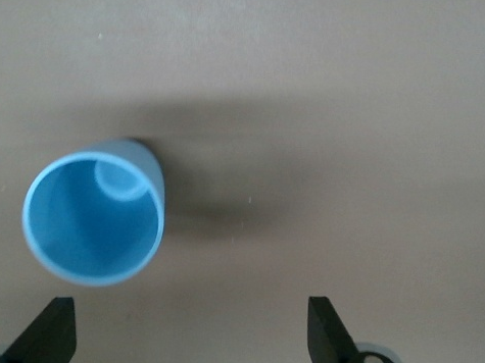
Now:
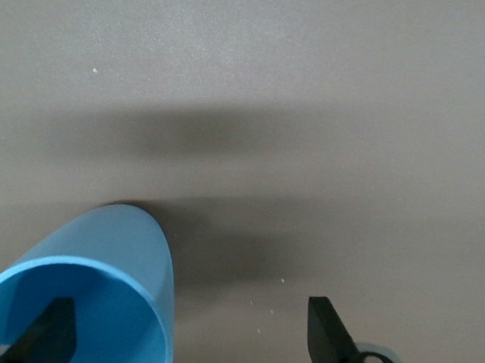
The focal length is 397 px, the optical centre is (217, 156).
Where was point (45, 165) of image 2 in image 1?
[62, 113]
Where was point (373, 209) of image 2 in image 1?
[319, 144]
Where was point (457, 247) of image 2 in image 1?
[387, 173]
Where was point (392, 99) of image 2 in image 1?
[331, 56]
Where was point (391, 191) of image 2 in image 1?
[333, 129]
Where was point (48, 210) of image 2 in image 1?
[65, 148]
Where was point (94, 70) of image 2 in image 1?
[99, 37]
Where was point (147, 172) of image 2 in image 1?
[142, 117]
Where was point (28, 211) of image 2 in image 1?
[50, 150]
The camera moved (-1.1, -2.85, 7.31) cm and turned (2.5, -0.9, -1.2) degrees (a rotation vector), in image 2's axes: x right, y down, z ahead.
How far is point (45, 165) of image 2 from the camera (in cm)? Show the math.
Same point in image 1: (62, 113)
Lens distortion: small
Without the rotation = (62, 113) rotated by (-2.5, 0.9, 1.2) degrees = (70, 128)
Disparity in y = 128 − 165 = -37 px
Pixels from centre = 128 − 156 = -28 px
Depth = (focal length × move down − pixels from centre × move ahead) / disparity = (397 × (-2.85) − (-28) × 7.31) / (-37) = (-1131.45 − (-204.68)) / (-37) = -926.77 / (-37) = 25.0 cm
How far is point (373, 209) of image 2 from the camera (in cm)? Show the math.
Same point in image 1: (319, 144)
Lens distortion: small
Without the rotation = (319, 144) rotated by (-2.5, 0.9, 1.2) degrees = (326, 164)
Disparity in x = 326 − 373 = -47 px
Pixels from centre = 326 − 217 = 109 px
Depth = (focal length × move right − pixels from centre × move ahead) / disparity = (397 × (-1.1) − 109 × 7.31) / (-47) = (-436.7 − 796.79) / (-47) = -1233.49 / (-47) = 26.2 cm
